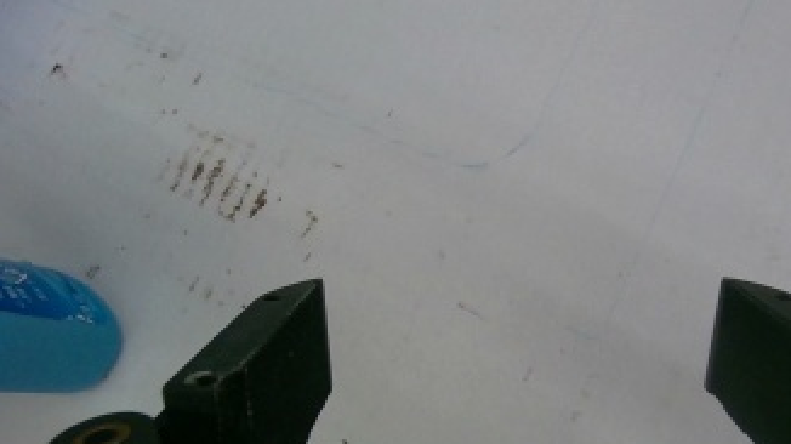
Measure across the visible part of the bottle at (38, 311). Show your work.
Physical size ≈ 5.9 cm
Opposite edges: (38, 268), (38, 391)
Size in the image = 391 - 268 = 123 px
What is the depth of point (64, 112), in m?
0.322
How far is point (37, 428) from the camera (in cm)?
27.4
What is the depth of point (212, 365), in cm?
7.1
